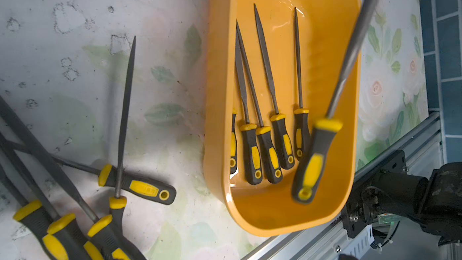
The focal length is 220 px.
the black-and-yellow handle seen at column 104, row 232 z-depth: 16 centimeters.
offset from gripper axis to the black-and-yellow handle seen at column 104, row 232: 9 centimeters left, 4 centimeters down.
